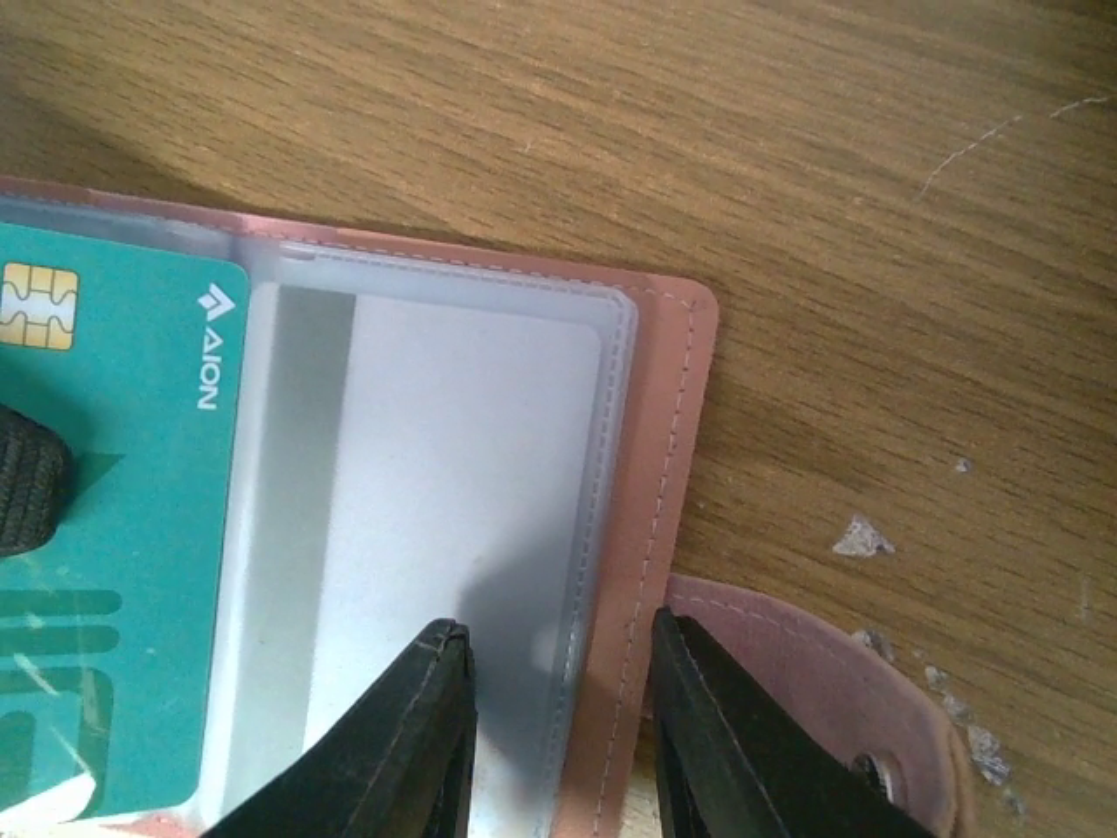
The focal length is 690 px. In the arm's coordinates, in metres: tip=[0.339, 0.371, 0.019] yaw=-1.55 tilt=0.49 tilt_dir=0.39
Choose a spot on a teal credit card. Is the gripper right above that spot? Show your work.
Teal credit card: pixel (124, 437)
Going straight down, the gripper lands at: (565, 655)
Gap right in the image ≈ -0.060 m
Gap up in the image ≈ 0.031 m
Image right, in the arm's axes = (cos(yaw), sin(yaw)) = (cos(-1.55), sin(-1.55)) = (0.021, -1.000)
Image up, in the arm's axes = (-sin(yaw), cos(yaw)) = (1.000, 0.021)
Move = gap right × image right + gap up × image up = -0.060 × (0.021, -1.000) + 0.031 × (1.000, 0.021) = (0.030, 0.061) m
New position = tip + move = (0.339, 0.371) + (0.030, 0.061) = (0.369, 0.432) m
Distance to move = √(0.030² + 0.061²) = 0.068 m
Lined up (within 0.02 m)? 0.068 ≥ 0.02, so no
